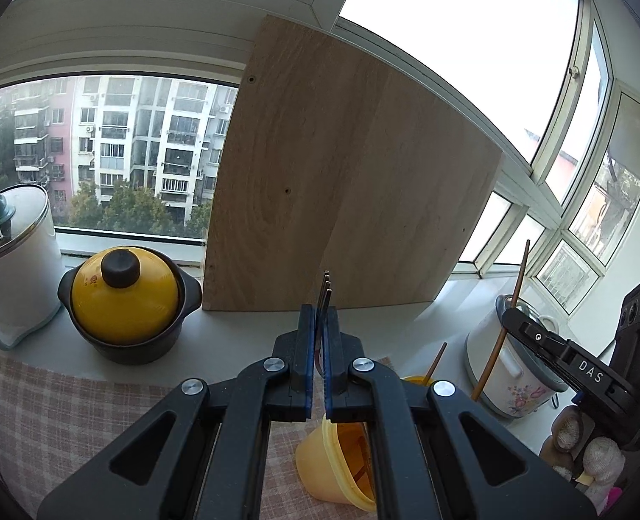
Is point (312,331) nearer the camera than the large wooden board located at (341,191) is? Write 1 for yes and 0 for no.
Answer: 1
By how much does the camera's distance to the chopstick located at (437,359) exceed its distance to point (412,401)? In centimeters, please. Number only.
Answer: 17.6
Not the pixel distance, the real one: how far is point (437,124) from the yellow-lidded black pot located at (125,301)? In centimeters, please. Number only.
Answer: 48.4
I want to know how far the yellow-lidded black pot located at (125,301) is from the camera. In centimeters, please. Number only.
Answer: 22.2
What is the true 3D distance from point (166,139) to the yellow plastic cup located at (337,462)? In centimeters, please. Number only.
Answer: 44.6
Depth to the yellow plastic cup located at (337,462), please. In centimeters, please. Number only.
Answer: 14.8
Does point (166,139) appear deeper in the image than point (330,356)? Write 1 for yes and 0 for no.
Answer: 1
Depth estimate for point (198,278), please. In centimeters, please. Number only.
Answer: 41.4
